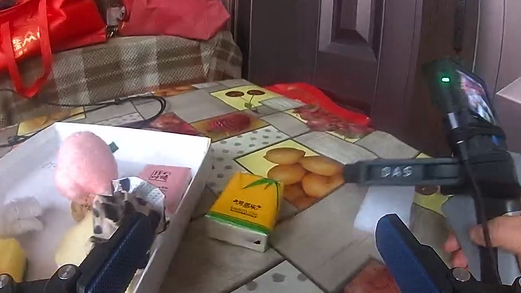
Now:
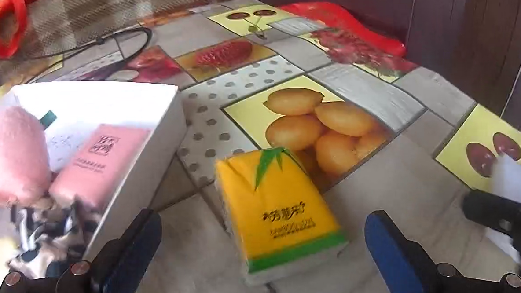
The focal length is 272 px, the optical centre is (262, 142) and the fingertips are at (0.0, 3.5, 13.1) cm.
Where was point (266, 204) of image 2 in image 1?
[271, 204]
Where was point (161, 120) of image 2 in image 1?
[203, 160]
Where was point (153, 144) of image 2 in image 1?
[200, 173]
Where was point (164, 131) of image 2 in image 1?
[203, 169]
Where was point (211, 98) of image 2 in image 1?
[225, 153]
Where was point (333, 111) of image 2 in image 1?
[312, 162]
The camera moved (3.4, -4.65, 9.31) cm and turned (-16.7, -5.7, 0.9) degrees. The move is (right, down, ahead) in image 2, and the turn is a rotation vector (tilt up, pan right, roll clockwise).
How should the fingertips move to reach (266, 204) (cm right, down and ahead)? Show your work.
In image 1: (271, 204)
Lens distortion: small
Without the rotation = (271, 204) rotated by (16.7, 5.7, -0.9) degrees = (298, 123)
Parallax in y = 123 - 204 = -81 px
Pixels from centre = 123 - 142 = -19 px
Depth = (focal length * move down - pixels from centre * move ahead) / parallax = (272 * (-4.65) - (-19) * 9.31) / (-81) = (-1264.8 - (-176.89)) / (-81) = -1087.91 / (-81) = 13.4 cm
Right of the camera = (x - centre x) * depth / focal length = (266 - 262) * 13.4 / 272 = 0.2 cm
Down from the camera = (y - centre y) * depth / focal length = (204 - 142) * 13.4 / 272 = 3.1 cm
Offset = (right, down, depth) - fingertips = (0.2, 3.1, 13.4) - (0.0, 3.5, 13.1) = (0.2, -0.4, 0.3) cm
Between the fingers? yes
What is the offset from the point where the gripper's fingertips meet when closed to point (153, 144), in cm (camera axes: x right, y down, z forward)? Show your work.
In image 1: (200, 173)
Lens distortion: small
Without the rotation = (200, 173) rotated by (16.7, 5.7, -0.9) degrees = (228, 94)
Parallax in x = 228 - 153 = 75 px
Pixels from centre = 228 - 262 = -34 px
Depth = (focal length * move right - pixels from centre * move ahead) / parallax = (272 * 3.4 - (-34) * 9.31) / 75 = (924.8 - (-316.54)) / 75 = 1241.34 / 75 = 16.6 cm
Right of the camera: about -7.1 cm
Down from the camera: about 0.1 cm
Offset = (right, down, depth) - fingertips = (-7.1, 0.1, 16.6) - (0.0, 3.5, 13.1) = (-7.1, -3.4, 3.5) cm
Between the fingers? no
